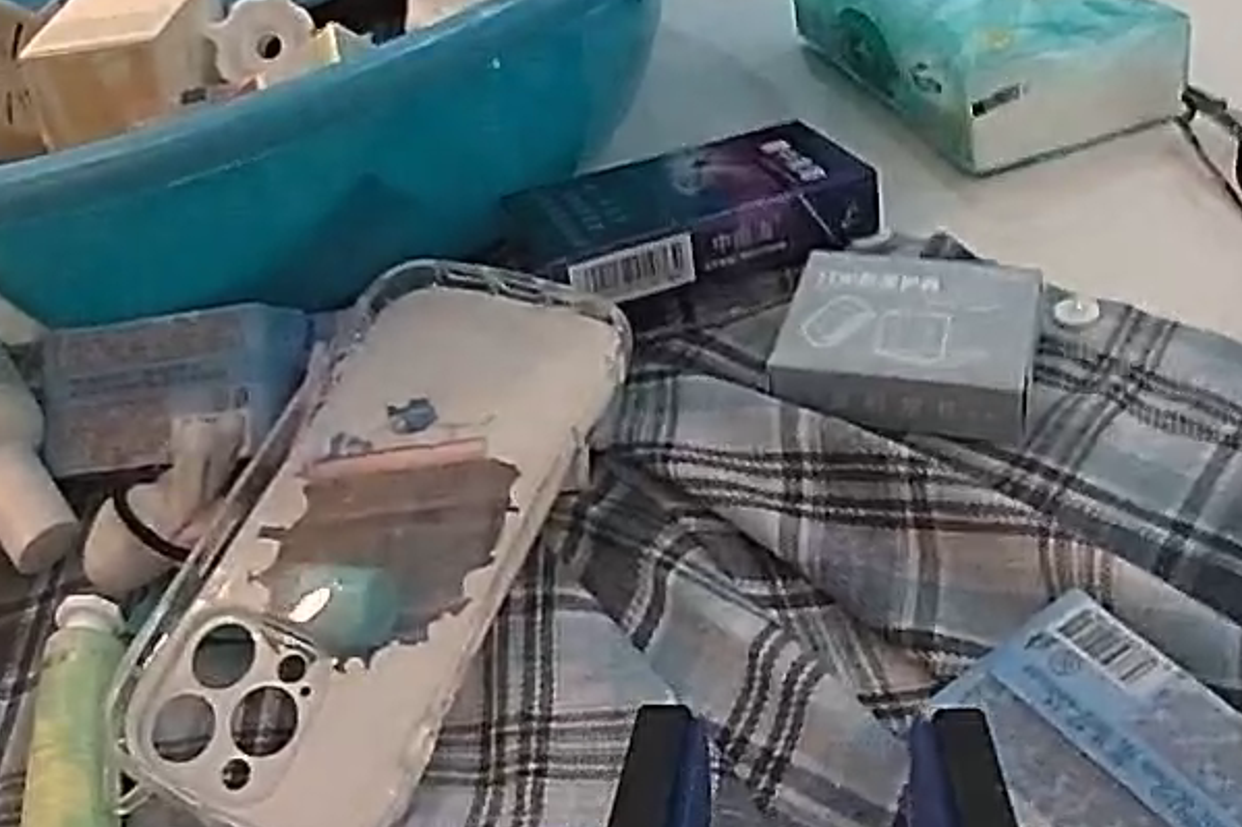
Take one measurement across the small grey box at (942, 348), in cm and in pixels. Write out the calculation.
Real size ~ 6.3 cm
Edge pixels: (782, 322), (1036, 364)
Size in pixels = sqrt((1036 - 782)**2 + (364 - 322)**2) = 257 px
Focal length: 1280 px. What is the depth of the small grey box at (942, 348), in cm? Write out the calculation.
Depth = focal length * real size / size in pixels = 1280 * 6.3 / 257 = 31.4 cm
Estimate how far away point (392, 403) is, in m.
0.294
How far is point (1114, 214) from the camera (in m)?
0.372
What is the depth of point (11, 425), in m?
0.295
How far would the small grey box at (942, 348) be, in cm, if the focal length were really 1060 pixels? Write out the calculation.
Depth = focal length * real size / size in pixels = 1060 * 6.3 / 257 = 26.0 cm
